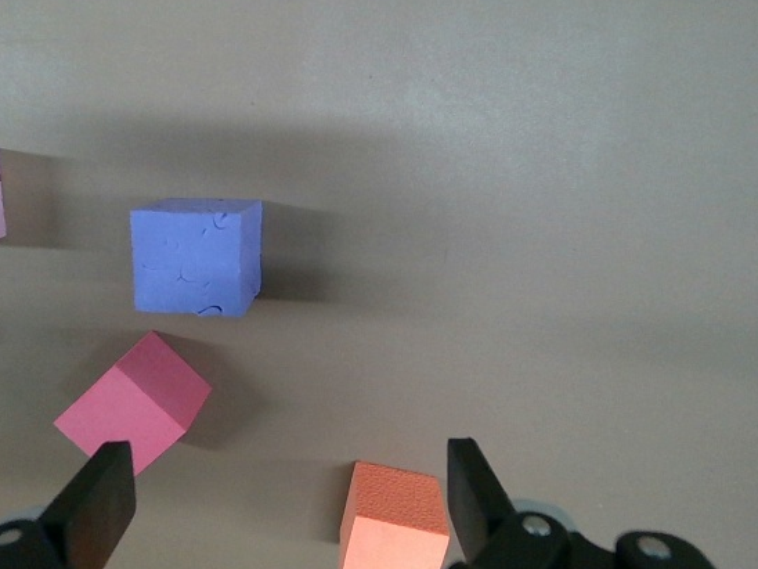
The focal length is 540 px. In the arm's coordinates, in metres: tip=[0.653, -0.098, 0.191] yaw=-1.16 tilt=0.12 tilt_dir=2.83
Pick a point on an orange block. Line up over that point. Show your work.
Orange block: pixel (397, 524)
Where the gripper would land: (331, 281)
Offset right in the image ≈ 0.043 m
Offset up in the image ≈ -0.140 m
Image right, in the arm's axes = (cos(yaw), sin(yaw)) = (cos(-1.16), sin(-1.16)) = (0.399, -0.917)
Image up, in the arm's axes = (-sin(yaw), cos(yaw)) = (0.917, 0.399)
Move = offset right * image right + offset up * image up = 0.043 * (0.399, -0.917) + (-0.140) * (0.917, 0.399) = (-0.111, -0.095) m
Target = tip + move = (0.653, -0.098) + (-0.111, -0.095) = (0.542, -0.193) m
Length of the move = sqrt((-0.111)^2 + (-0.095)^2) = 0.146 m
Lined up already (within 0.02 m)? 0.146 >= 0.02, so no
